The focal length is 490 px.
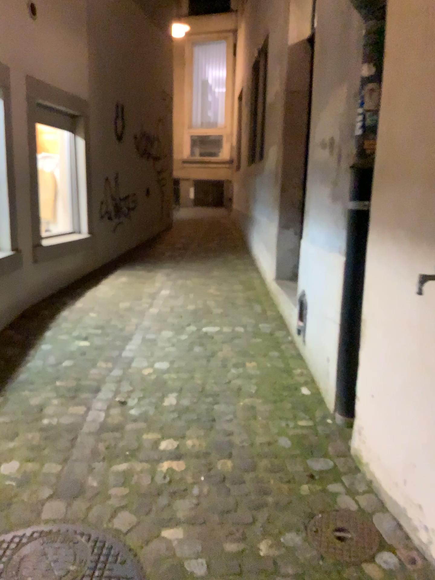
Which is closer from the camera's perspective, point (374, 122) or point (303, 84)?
point (374, 122)

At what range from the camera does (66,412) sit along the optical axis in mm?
2434

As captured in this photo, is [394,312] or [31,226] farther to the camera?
[31,226]

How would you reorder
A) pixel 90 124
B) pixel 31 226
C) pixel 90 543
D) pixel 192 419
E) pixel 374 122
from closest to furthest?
1. pixel 90 543
2. pixel 374 122
3. pixel 192 419
4. pixel 31 226
5. pixel 90 124

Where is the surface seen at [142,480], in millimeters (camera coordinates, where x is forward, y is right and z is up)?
(1966, -298, -792)

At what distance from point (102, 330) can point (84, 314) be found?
378mm

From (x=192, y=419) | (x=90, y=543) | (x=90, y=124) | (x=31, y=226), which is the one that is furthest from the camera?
(x=90, y=124)

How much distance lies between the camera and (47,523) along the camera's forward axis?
1747 mm

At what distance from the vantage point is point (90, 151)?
15.7 ft

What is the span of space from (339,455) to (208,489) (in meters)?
0.61

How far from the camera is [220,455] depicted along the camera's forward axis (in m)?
2.13

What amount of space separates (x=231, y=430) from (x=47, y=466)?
825 millimetres

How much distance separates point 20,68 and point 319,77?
7.06 feet

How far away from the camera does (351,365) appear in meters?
2.37

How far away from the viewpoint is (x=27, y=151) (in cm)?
362

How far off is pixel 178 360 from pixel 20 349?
1.04 meters

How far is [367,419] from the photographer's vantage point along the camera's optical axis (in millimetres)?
2004

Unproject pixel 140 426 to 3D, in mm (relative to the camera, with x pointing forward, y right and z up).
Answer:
(2342, -365, -683)

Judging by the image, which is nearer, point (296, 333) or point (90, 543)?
point (90, 543)

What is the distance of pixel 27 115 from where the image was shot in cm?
364

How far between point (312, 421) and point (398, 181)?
124cm

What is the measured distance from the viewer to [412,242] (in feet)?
5.42

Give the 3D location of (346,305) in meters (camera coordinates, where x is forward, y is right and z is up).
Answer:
(2.38, 0.63, -0.11)
